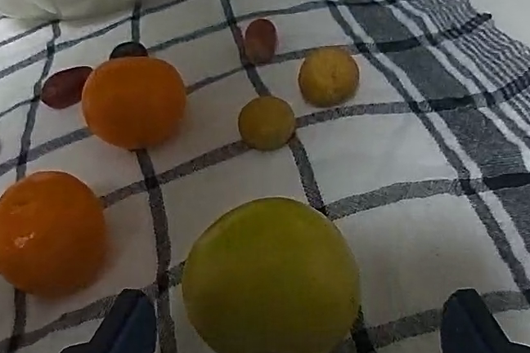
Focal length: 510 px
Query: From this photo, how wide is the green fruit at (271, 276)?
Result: ~4.5 cm
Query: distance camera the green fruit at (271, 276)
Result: ~11.8 cm
